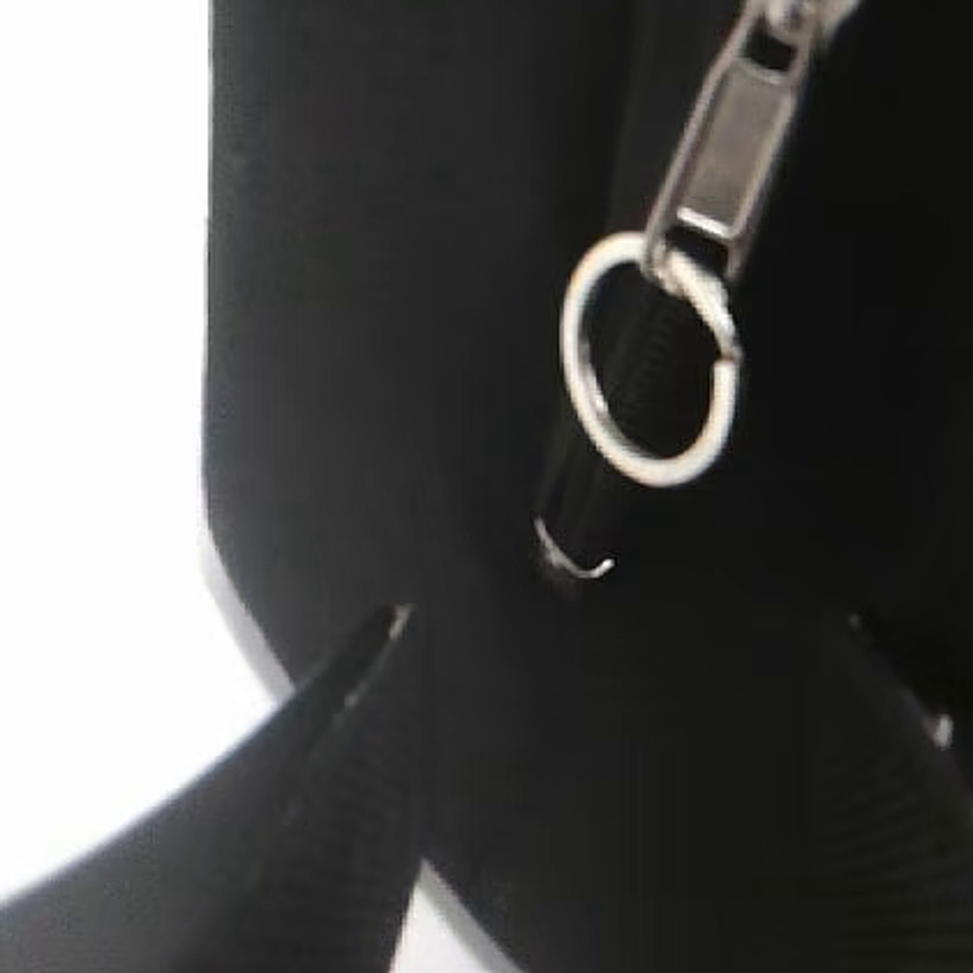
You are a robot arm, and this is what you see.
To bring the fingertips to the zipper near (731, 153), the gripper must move 9 mm right, 57 mm up and 0 mm back.
